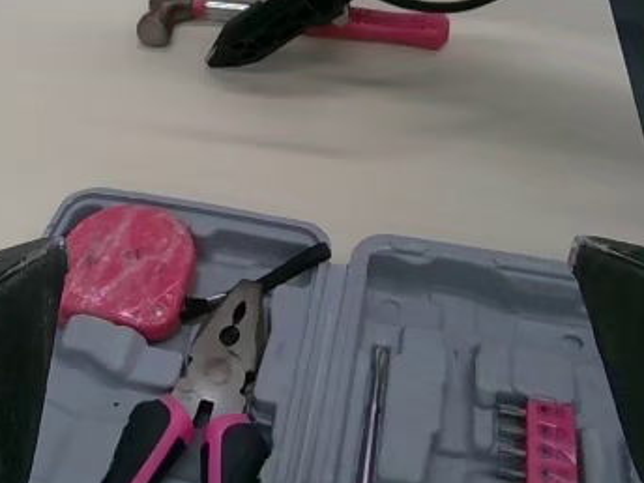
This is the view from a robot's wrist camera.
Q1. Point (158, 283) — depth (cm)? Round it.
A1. I'd say 29 centimeters.

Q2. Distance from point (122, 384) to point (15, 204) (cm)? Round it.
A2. Best guess: 12 centimeters.

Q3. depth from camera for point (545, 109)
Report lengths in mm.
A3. Somewhere near 392 millimeters.

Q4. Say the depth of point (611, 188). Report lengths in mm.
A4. The depth is 356 millimeters.

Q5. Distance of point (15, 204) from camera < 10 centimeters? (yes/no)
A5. no

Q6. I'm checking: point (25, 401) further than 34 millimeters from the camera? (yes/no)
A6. yes

